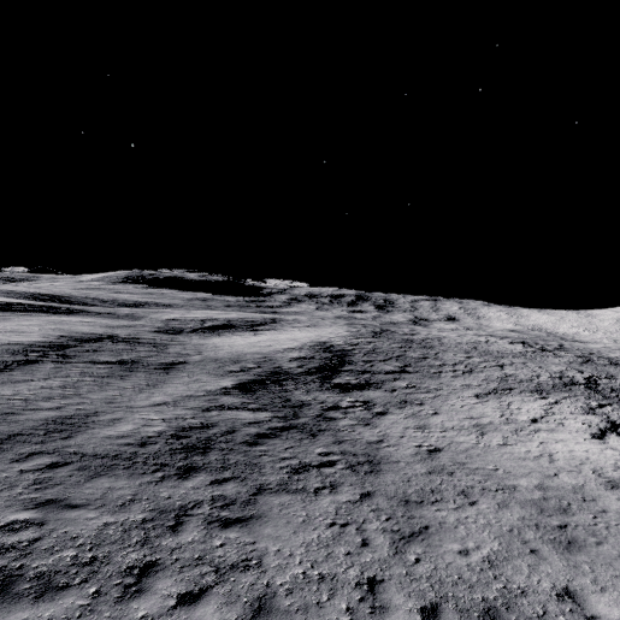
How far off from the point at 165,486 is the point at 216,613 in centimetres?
420

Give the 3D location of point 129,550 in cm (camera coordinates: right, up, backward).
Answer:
(-336, -448, -731)

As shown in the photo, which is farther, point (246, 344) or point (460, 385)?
point (246, 344)

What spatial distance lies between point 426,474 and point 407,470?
63 cm

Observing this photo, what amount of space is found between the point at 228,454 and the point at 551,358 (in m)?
39.1

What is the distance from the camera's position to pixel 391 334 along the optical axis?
48.8 meters

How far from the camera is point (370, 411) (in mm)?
20004

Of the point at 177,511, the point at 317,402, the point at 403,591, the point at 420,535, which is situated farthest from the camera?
the point at 317,402

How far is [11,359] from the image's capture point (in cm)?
1997

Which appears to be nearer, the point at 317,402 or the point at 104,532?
the point at 104,532

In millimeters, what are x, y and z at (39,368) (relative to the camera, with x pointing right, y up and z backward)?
(-13383, -2932, -19028)

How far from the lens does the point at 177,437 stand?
13231mm

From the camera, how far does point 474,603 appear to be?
7403 millimetres

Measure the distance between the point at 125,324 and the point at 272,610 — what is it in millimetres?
39600

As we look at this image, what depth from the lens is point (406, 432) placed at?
17382mm

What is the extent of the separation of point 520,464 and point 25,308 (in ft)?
156

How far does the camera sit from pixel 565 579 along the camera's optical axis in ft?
27.8

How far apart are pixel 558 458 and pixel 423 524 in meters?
9.50

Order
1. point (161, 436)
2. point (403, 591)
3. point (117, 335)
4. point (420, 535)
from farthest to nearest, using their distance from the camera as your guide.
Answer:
1. point (117, 335)
2. point (161, 436)
3. point (420, 535)
4. point (403, 591)

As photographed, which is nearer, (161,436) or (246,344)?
(161,436)

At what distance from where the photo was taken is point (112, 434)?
1262 cm

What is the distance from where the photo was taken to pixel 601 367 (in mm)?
36496

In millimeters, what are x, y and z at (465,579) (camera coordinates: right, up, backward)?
(3145, -5476, -8057)
